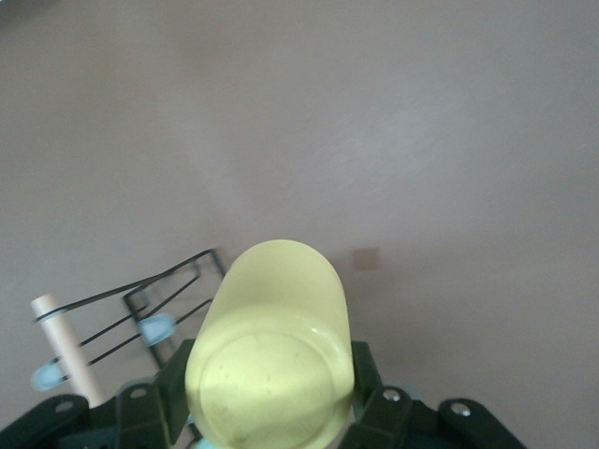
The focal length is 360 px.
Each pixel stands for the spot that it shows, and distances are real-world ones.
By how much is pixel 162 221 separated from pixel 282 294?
1.136ft

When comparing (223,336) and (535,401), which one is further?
(535,401)

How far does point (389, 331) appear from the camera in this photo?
1.293 ft

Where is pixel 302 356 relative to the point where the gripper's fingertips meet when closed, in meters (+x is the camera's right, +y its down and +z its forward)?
(0.011, -0.019, -0.050)

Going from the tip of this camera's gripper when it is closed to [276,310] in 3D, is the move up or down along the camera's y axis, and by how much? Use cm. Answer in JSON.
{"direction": "up", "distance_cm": 3.3}

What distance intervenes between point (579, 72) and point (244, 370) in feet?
1.37

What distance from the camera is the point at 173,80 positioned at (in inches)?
16.53

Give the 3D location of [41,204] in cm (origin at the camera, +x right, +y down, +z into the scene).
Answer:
(-33.5, -2.8, 46.1)

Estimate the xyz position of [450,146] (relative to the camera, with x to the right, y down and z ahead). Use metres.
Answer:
(0.153, -0.082, 0.372)

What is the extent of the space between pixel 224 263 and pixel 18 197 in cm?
29.4

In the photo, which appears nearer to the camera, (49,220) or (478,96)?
(478,96)

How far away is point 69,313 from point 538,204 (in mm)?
563

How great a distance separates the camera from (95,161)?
444 millimetres

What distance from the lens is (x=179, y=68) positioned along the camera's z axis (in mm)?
418

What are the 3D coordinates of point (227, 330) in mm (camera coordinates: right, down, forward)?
(-23, 33, 115)

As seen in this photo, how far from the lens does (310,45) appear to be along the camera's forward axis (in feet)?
1.28

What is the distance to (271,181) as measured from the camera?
0.41 meters

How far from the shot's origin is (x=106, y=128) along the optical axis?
0.44m

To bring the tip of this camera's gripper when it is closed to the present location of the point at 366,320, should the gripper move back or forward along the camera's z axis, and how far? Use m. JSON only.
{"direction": "forward", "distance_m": 0.234}

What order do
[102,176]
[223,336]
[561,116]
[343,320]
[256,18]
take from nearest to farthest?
[223,336] < [343,320] < [561,116] < [256,18] < [102,176]

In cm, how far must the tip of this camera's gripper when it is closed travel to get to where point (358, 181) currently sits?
26.1

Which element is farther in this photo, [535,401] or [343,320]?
[535,401]

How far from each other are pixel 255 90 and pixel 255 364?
351mm

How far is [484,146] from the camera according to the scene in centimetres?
36.6

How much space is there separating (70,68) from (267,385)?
0.49m

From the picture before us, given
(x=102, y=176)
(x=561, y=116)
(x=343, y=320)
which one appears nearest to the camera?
(x=343, y=320)

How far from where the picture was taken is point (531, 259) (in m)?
0.36
